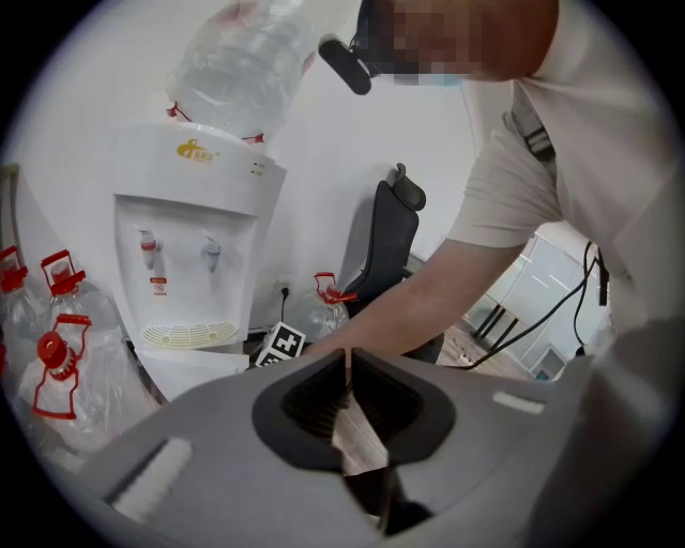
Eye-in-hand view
### which one is more distant the spot at pixel column 214, row 215 or the spot at pixel column 234, row 316
1: the spot at pixel column 234, row 316 2: the spot at pixel column 214, row 215
1

### Compute the norm of the vector from the spot at pixel column 214, row 215 to the spot at pixel column 212, row 223. Report lengths in inches.
0.6 in.

### I'd like to know the distance between the spot at pixel column 382, row 126 and the spot at pixel column 448, row 162.
1: 16.8 in 2: 8.4 in 3: 33.6 in
3

